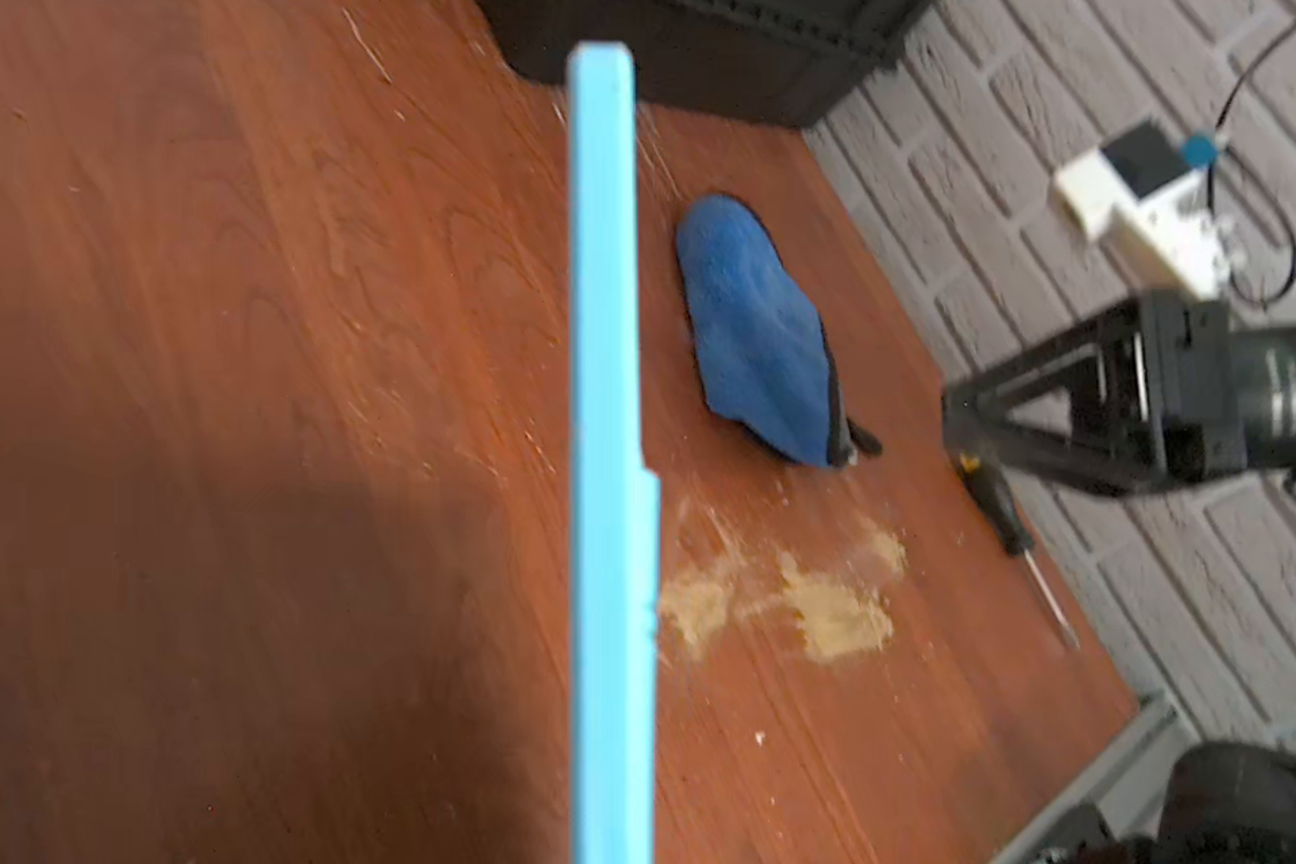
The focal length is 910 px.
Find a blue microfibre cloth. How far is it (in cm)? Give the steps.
Location: (762, 347)
Opposite edges: (692, 205), (811, 464)
Size in pixels = sqrt((811 - 692)^2 + (464 - 205)^2) = 285 px
Physical size: about 17.5 cm
Distance = focal length * physical size / size in pixels = 910 * 17.5 / 285 = 55.9 cm
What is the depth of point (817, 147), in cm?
85.2
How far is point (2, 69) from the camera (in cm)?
36.1
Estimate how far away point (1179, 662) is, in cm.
68.4
